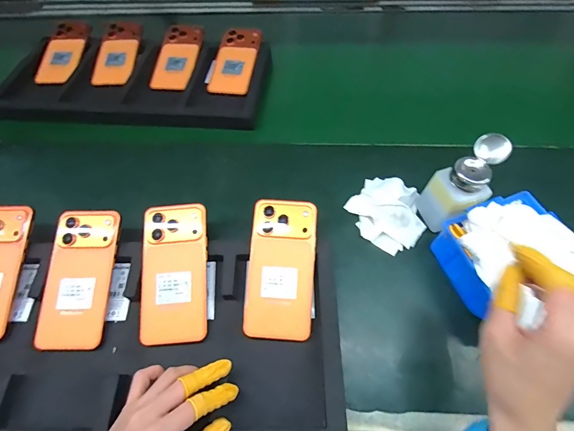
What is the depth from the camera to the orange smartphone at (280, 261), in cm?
38.7
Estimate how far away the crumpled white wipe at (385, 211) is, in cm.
44.8
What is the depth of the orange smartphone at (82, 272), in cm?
39.5
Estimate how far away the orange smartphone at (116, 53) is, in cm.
64.3
